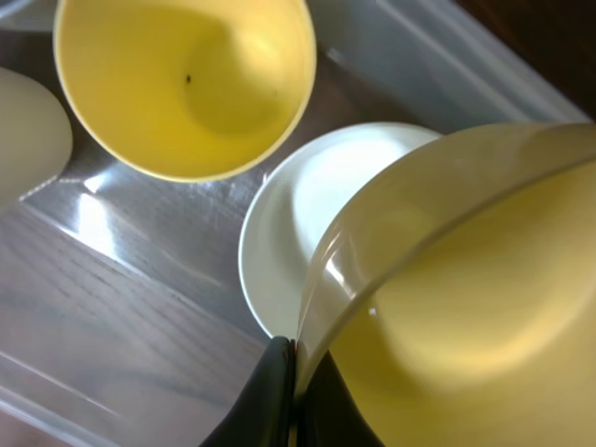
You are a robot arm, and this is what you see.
(1) How far is point <106, 114> from me, looking through this camera?
Solution: Maybe 131 mm.
(2) How far is point <98, 368> from me, looking through this camera?
Solution: Maybe 251 mm.
(3) How far is point <453, 96> from me, looking through this camera?
Solution: Maybe 210 mm.
